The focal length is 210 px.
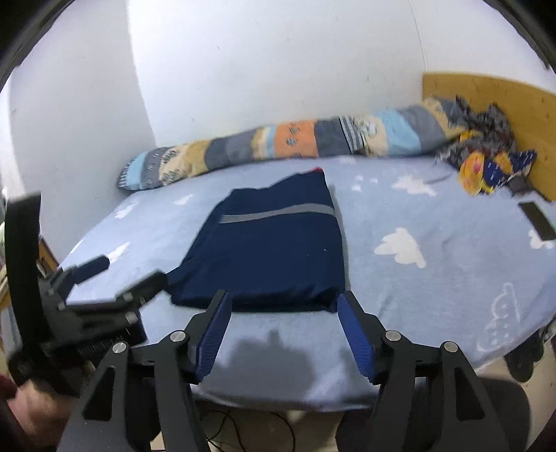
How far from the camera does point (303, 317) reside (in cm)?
25.6

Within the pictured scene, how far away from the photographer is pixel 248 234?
0.37 metres

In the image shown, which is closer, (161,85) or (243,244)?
(243,244)

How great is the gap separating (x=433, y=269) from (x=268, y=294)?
25.8cm

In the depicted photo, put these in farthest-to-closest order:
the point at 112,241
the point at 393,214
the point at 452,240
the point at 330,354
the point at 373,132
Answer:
the point at 373,132 → the point at 112,241 → the point at 393,214 → the point at 452,240 → the point at 330,354

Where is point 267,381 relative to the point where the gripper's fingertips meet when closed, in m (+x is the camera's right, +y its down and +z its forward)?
(-0.014, 0.117, 0.066)

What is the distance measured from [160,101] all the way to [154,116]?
0.12 meters

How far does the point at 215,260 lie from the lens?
1.073ft

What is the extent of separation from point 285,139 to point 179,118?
965 millimetres

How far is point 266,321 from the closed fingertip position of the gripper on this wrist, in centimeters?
14.9

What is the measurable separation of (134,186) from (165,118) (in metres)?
0.65

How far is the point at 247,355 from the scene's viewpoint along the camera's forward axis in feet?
0.73

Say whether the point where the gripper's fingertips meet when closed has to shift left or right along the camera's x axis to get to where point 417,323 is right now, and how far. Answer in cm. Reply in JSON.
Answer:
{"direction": "right", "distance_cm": 17.1}

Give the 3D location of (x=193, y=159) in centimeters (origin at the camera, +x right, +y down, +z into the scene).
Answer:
(-39.8, -36.9, 88.3)

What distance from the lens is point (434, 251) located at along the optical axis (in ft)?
0.99

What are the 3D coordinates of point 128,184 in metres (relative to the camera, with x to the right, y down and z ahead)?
(-0.839, -0.303, 0.948)

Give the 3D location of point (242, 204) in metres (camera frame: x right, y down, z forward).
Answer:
(-0.082, -0.077, 0.463)

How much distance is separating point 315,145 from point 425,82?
104.4 centimetres

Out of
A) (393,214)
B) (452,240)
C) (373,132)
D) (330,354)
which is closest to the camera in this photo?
(330,354)

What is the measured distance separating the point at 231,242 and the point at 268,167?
0.51 metres

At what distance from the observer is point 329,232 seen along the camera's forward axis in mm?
341

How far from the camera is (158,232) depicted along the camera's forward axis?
1.607ft

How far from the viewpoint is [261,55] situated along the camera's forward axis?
3.162 feet

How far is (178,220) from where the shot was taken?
527mm

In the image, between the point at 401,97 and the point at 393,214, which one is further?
the point at 401,97

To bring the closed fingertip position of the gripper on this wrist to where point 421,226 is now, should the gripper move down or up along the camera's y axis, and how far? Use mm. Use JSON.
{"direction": "up", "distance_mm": 62}

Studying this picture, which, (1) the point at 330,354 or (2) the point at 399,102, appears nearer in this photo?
(1) the point at 330,354
